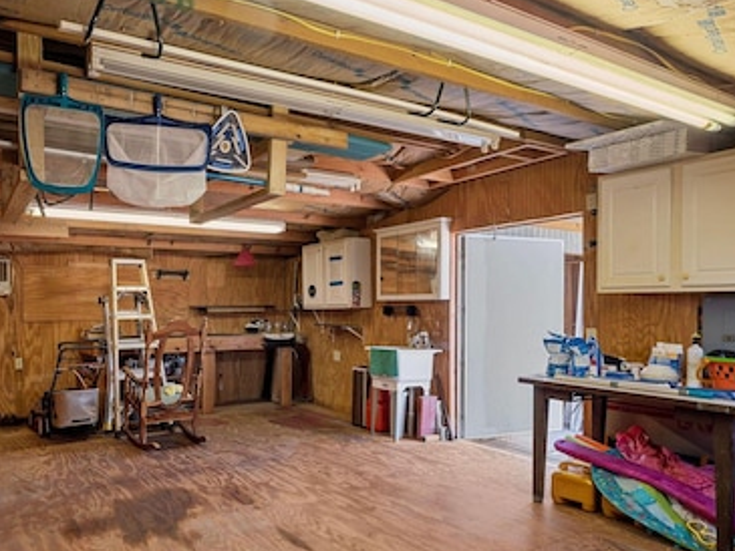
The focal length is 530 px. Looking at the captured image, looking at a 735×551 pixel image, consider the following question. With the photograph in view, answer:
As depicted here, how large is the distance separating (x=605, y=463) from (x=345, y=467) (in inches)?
72.5

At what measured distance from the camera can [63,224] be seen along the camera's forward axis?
5.01 m

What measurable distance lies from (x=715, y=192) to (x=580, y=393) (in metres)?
1.38

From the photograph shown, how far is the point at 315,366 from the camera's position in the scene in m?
7.19

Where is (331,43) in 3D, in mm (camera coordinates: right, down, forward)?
(-158, -868, 2065)

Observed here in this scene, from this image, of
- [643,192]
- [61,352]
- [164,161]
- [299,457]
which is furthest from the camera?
[61,352]

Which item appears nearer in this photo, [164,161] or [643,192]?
[164,161]

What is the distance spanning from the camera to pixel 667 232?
3.69 metres

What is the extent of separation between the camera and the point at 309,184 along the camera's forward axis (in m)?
4.37

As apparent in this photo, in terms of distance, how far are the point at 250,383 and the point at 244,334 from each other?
2.33 feet

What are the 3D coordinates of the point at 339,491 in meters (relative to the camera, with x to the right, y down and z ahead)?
(-0.22, 1.52, 3.69)

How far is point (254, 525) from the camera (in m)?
2.99

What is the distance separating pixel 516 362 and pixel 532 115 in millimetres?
3148

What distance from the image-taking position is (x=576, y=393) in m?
3.68

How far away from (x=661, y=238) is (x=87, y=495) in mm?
4102

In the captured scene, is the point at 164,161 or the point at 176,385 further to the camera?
the point at 176,385

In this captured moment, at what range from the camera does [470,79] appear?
254 cm

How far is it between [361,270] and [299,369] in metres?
1.90

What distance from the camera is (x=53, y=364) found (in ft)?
19.1

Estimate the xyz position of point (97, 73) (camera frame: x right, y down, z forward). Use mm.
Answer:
(-1094, -815, 2031)

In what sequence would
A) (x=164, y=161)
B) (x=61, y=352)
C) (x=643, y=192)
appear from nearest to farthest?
(x=164, y=161) < (x=643, y=192) < (x=61, y=352)

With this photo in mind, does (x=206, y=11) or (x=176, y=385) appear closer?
(x=206, y=11)

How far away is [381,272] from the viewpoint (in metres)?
6.15
